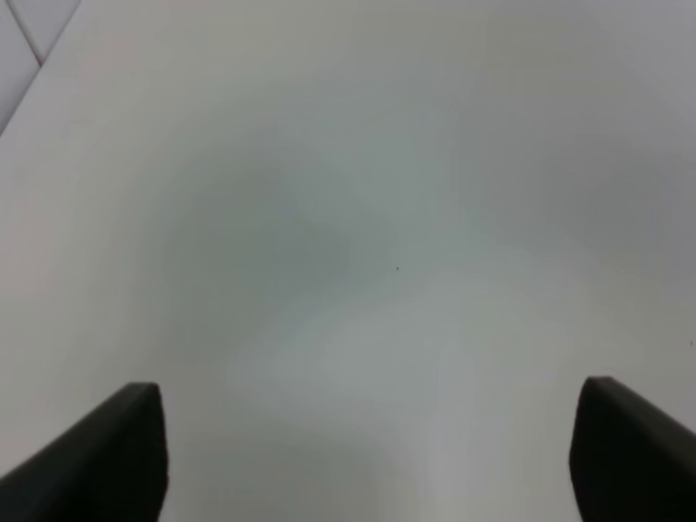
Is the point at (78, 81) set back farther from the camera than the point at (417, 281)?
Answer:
Yes.
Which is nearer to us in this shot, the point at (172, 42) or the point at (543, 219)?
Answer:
point at (543, 219)
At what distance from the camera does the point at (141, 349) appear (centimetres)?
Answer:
41.1
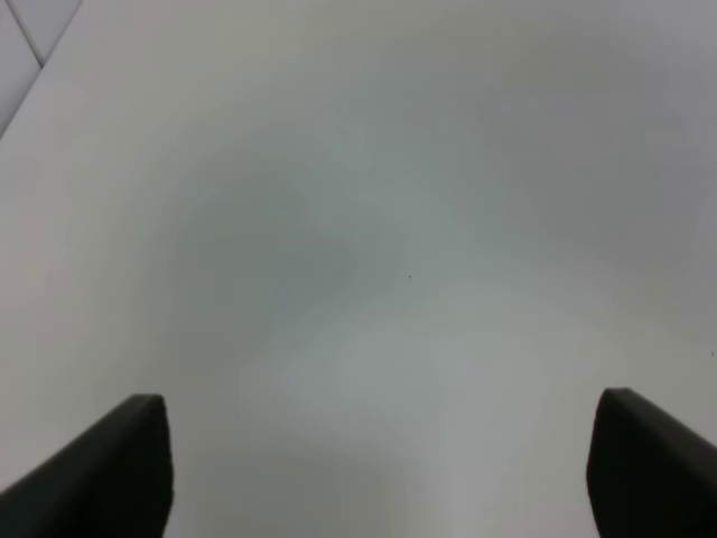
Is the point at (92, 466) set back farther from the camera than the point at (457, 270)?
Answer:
No.
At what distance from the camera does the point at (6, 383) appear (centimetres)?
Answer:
40.1
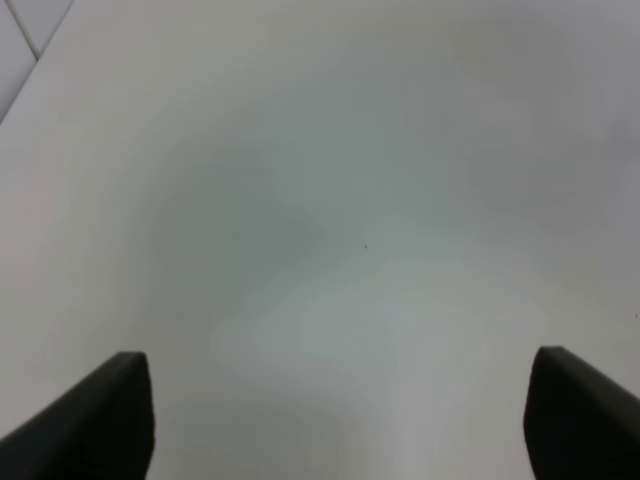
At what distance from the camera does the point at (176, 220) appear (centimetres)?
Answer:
45.6
